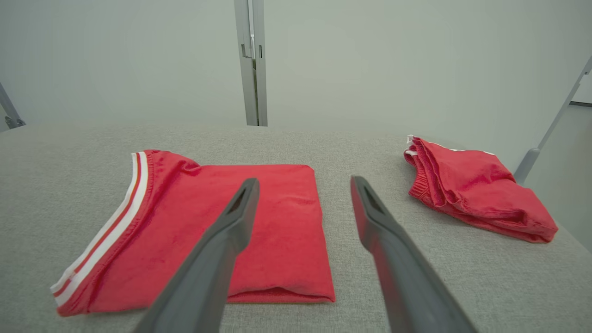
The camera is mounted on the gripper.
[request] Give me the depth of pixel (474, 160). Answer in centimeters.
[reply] roughly 32.2 centimeters
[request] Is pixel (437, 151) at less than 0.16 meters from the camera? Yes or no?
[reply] no
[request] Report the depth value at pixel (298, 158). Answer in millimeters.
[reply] roughly 369 millimeters
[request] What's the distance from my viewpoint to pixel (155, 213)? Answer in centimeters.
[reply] roughly 22.3 centimeters
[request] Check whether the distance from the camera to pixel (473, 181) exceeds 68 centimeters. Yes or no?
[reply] no
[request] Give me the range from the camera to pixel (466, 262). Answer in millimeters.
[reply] roughly 226 millimeters
